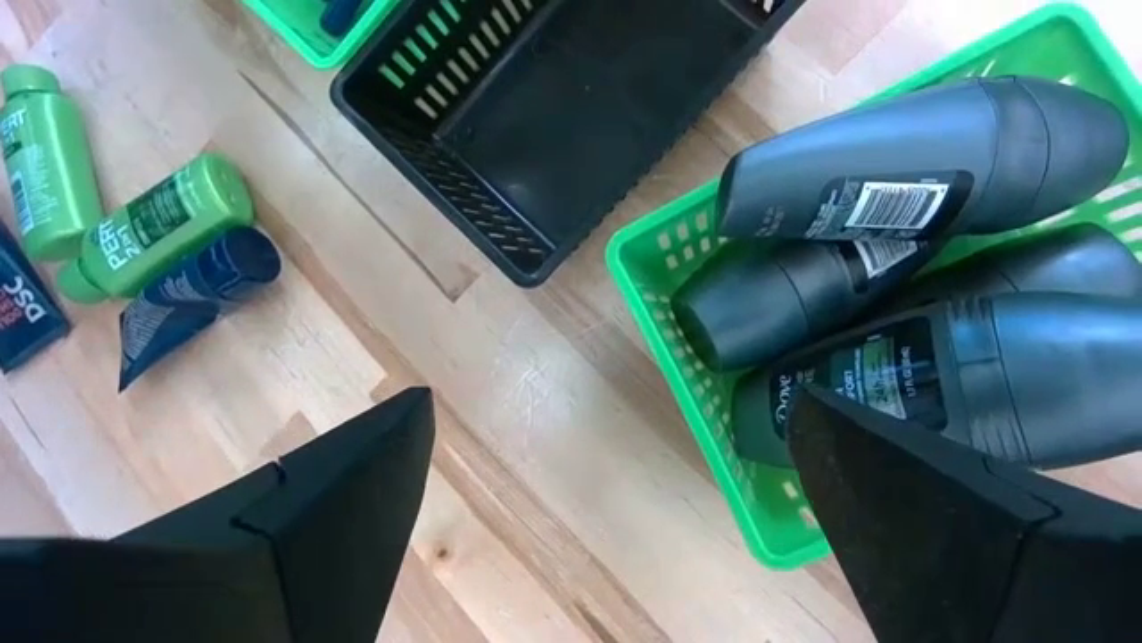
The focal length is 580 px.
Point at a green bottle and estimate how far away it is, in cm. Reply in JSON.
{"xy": [168, 224], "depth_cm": 26.2}
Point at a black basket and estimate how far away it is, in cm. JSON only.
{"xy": [521, 99], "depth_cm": 25.4}
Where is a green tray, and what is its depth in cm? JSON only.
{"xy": [1053, 45], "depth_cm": 16.2}
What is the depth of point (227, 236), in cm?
24.6
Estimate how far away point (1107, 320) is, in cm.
13.7
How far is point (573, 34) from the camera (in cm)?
25.1
